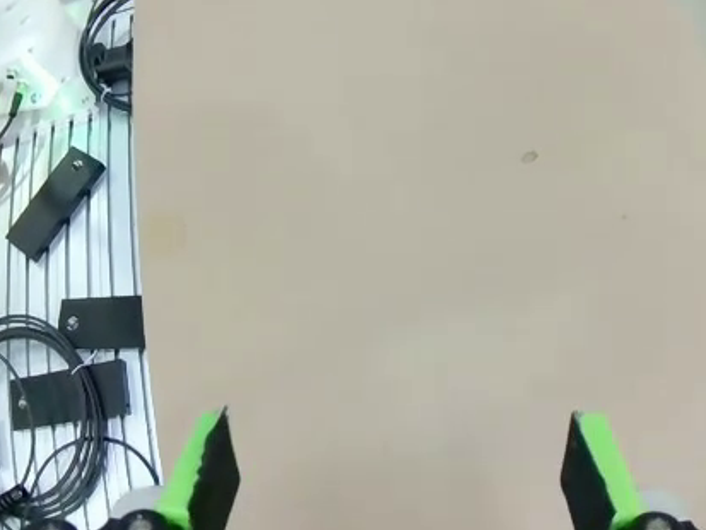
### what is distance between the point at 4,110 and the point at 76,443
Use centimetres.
45.7

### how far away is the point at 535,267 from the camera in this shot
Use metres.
0.480

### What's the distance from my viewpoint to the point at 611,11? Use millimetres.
572

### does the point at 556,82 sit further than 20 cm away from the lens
Yes.

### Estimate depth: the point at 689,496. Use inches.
15.8

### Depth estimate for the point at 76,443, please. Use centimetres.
59.2

